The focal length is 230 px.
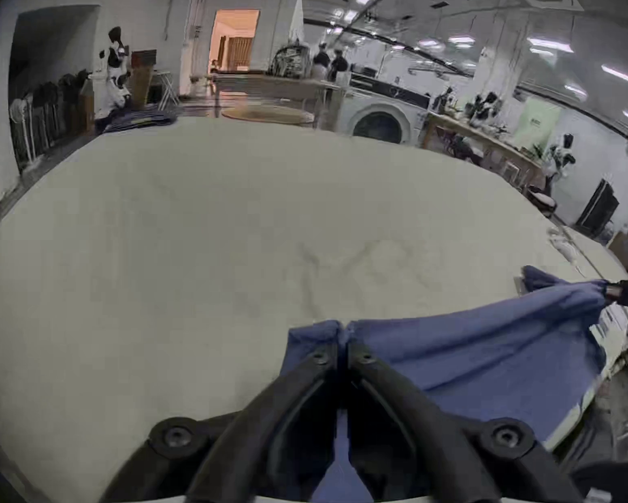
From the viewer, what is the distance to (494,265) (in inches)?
15.36

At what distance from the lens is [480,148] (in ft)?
11.49

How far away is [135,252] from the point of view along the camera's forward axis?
26.9cm

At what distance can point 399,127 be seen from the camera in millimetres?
1350

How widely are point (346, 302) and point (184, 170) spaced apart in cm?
43.3

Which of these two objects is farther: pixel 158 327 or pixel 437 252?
pixel 437 252

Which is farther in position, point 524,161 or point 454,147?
point 454,147

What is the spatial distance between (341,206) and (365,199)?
0.07m

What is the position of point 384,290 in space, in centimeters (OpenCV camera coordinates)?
(9.7, 5.4, 30.6)

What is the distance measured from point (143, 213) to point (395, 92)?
149.9 centimetres

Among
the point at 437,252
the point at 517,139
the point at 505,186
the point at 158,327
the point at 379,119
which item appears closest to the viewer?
the point at 158,327

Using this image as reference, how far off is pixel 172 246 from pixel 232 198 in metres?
0.15

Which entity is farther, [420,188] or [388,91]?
[388,91]

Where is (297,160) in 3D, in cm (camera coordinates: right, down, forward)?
(-4.6, -24.0, 57.8)

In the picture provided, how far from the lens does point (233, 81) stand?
44.64 inches

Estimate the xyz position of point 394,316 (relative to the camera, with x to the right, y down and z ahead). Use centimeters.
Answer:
(10.2, 8.5, 27.6)

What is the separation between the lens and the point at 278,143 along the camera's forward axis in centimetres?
66.5

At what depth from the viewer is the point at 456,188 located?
67.9 centimetres

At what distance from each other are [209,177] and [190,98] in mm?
5569

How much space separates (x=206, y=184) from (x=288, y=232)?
0.21m

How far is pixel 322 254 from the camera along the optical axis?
1.100ft

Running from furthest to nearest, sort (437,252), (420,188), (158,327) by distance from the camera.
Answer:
1. (420,188)
2. (437,252)
3. (158,327)

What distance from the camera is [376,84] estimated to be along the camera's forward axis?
1141mm
